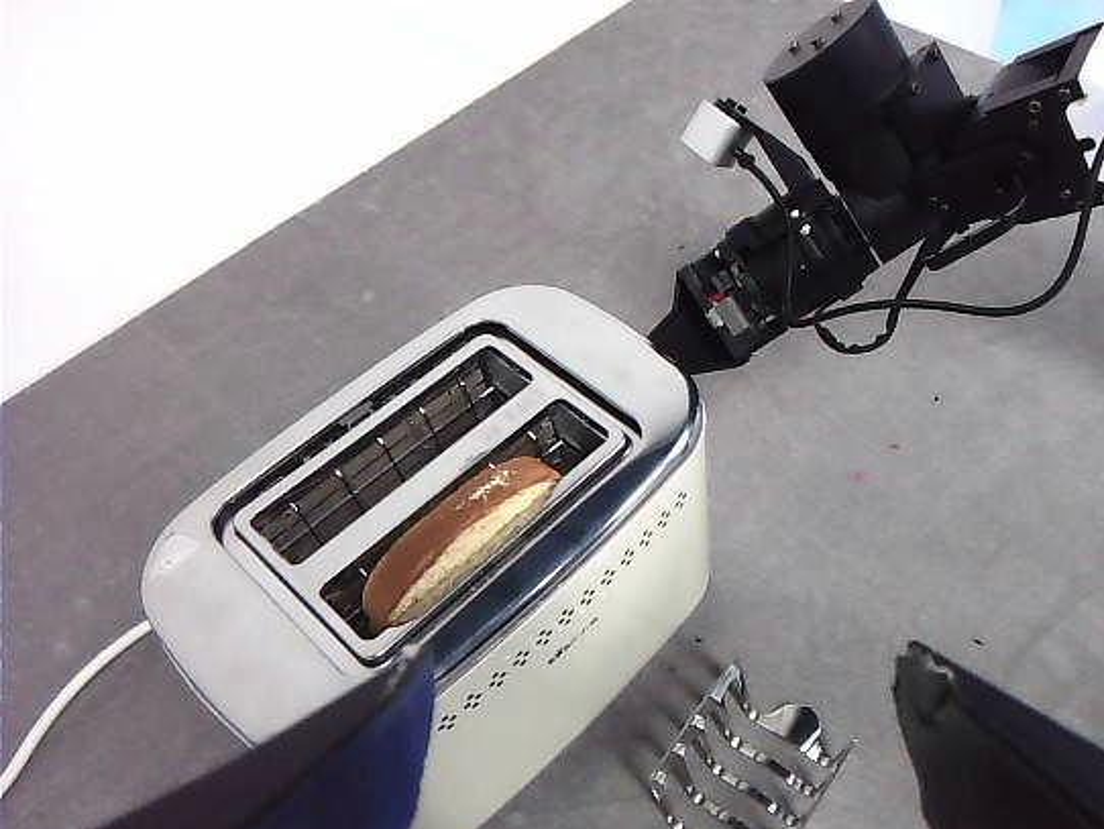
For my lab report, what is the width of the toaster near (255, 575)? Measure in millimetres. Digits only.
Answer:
240
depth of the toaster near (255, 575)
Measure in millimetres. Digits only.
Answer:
392
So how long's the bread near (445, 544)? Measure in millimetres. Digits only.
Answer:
101
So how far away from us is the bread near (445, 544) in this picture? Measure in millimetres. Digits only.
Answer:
395
